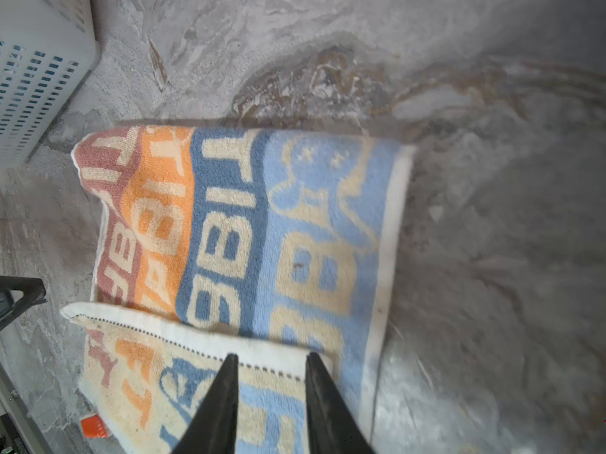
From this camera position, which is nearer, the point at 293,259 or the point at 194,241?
the point at 293,259

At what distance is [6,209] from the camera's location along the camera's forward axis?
392 millimetres

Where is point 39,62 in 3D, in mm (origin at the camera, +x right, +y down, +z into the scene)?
(-246, -144, 205)

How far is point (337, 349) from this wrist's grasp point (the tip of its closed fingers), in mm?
41

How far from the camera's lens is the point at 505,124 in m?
0.10

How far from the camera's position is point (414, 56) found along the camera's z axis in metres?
0.12

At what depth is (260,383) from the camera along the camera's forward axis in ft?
0.44

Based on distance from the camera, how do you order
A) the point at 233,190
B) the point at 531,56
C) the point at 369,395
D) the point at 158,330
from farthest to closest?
the point at 158,330 → the point at 233,190 → the point at 369,395 → the point at 531,56

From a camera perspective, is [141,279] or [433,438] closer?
[433,438]

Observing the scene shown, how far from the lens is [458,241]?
11.0cm

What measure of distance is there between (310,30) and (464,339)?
156 mm

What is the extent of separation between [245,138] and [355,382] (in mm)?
125

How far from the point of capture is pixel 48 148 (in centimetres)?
30.4

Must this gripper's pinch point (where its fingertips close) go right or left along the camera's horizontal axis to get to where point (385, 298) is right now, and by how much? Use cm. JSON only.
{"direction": "right", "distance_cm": 4.8}

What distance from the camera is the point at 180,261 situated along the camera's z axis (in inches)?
6.41

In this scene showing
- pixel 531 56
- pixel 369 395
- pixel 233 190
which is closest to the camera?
pixel 531 56

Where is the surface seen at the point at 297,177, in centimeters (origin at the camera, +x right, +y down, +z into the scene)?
(-0.4, -2.3, 12.3)

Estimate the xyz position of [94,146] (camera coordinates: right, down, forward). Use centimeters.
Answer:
(-17.0, -6.1, 18.6)

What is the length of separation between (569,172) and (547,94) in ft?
0.09

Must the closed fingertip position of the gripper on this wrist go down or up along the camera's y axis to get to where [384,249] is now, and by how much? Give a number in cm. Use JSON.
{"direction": "up", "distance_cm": 4.0}

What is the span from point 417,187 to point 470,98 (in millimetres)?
37

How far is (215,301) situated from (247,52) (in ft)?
0.49

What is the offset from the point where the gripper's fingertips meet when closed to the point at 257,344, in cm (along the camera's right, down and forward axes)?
(-1.2, 1.1, 4.2)

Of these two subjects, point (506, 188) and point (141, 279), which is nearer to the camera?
point (506, 188)

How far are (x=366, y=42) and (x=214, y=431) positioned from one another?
0.15 m

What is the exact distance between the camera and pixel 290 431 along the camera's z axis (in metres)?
0.12

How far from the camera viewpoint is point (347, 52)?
0.423ft
